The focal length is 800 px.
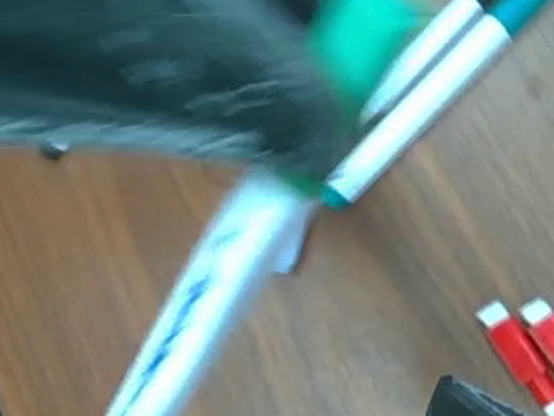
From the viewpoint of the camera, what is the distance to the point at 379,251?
12.80 inches

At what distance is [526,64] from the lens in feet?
1.046

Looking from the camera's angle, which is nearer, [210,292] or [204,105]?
[204,105]

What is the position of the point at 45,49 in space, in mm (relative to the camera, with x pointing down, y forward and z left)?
(-22, 113, 33)

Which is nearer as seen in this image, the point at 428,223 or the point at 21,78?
the point at 21,78

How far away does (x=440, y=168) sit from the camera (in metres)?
0.323

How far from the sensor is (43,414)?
0.368m

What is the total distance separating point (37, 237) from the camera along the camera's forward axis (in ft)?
1.263

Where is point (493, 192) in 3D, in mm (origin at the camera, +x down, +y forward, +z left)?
(-5, 314, -82)

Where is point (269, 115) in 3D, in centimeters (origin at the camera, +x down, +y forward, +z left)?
(-1.2, 10.9, 0.1)

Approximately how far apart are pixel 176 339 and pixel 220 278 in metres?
0.017

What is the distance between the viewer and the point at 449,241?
12.48 inches

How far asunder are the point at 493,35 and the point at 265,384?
163 mm

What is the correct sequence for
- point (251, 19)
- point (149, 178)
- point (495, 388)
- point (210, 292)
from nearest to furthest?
point (251, 19), point (210, 292), point (495, 388), point (149, 178)

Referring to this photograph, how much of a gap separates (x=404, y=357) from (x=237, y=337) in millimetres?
71

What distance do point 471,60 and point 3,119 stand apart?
9.35 inches

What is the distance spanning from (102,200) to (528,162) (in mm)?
187

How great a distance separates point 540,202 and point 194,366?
0.204 meters

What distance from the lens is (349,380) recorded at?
32.0 cm

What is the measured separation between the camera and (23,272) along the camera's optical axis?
38.5 cm

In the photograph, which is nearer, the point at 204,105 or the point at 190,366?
the point at 204,105

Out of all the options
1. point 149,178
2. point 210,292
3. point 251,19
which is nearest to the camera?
point 251,19

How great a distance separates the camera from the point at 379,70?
10.9 centimetres
